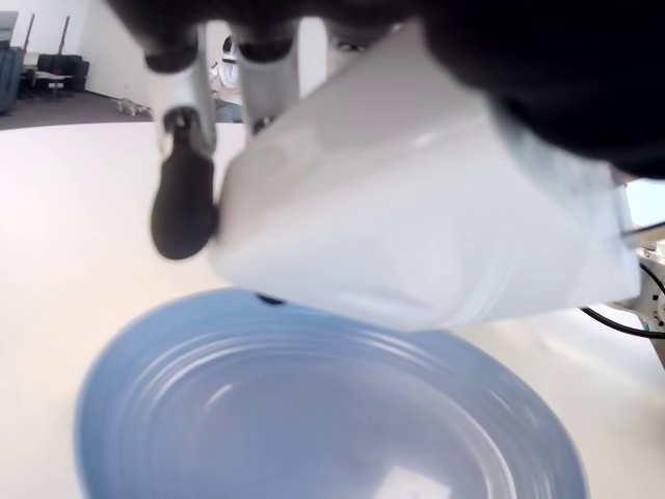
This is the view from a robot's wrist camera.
### Find the real distance, not the image one, between point column 423, row 384 and point column 357, row 376. Answer in millimeters. Roughly is fine. Leave out the unit.
29

### From the camera, how far is point column 304, row 393, in millimeters? Roughly is fine. Leave out the unit.
163

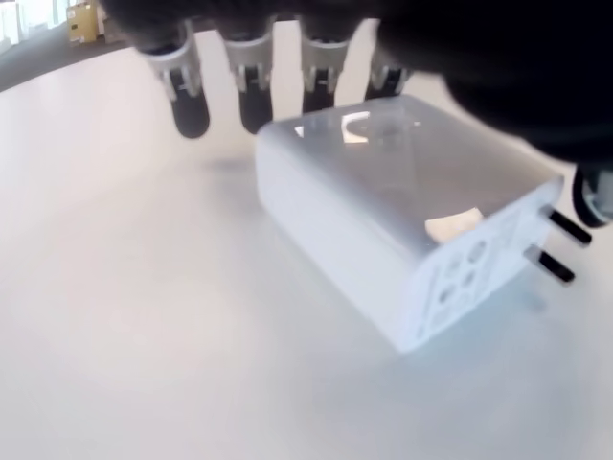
### Find the real distance, not the image one, between point column 414, row 110 and point column 269, row 241. Answer in millimeters. Roughly is fine. Leave out the unit.
66

### From the camera, how far is point column 414, row 110, in millimeters? Roughly is fine. Leave out the unit.
129

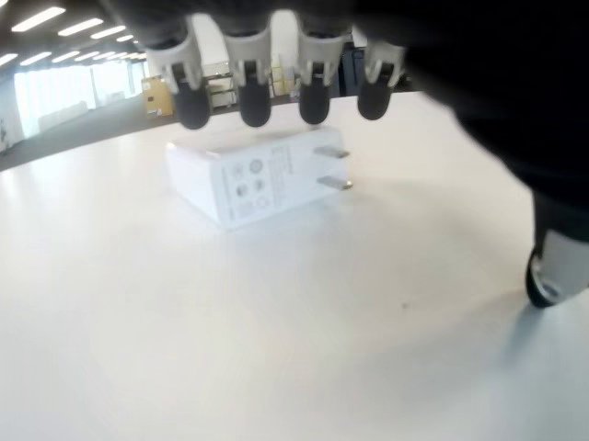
### Find the real distance, not the image one, between point column 233, row 229 and point column 262, row 207. Answer in millimeters. Roughly is fine. Leave out the unit.
16

### From the camera, how far is point column 212, row 167, in millimeters? Roughly is fine. Leave out the unit.
151

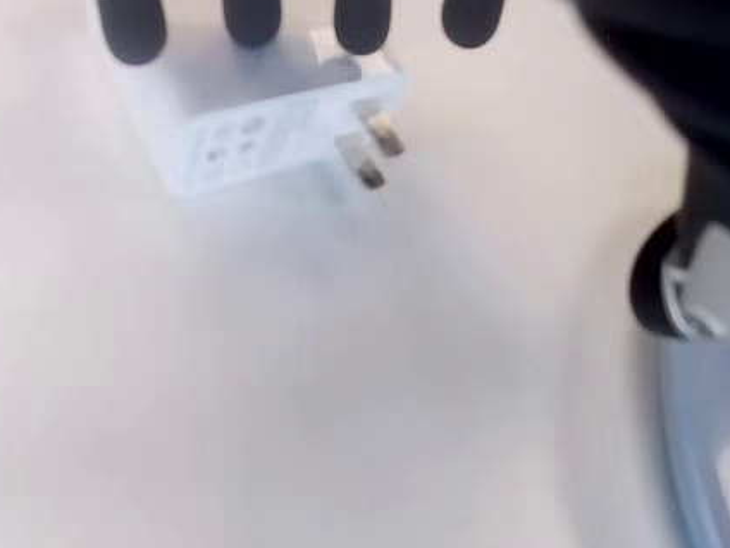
### Find the real distance, not the image one, between point column 18, row 68 and point column 241, row 371. Answer in millimeters. Roughly is fine. Leave out the unit.
102

### From the camera, how far is point column 11, row 176, in millimeters? Roughly is fine. Leave out the unit.
157

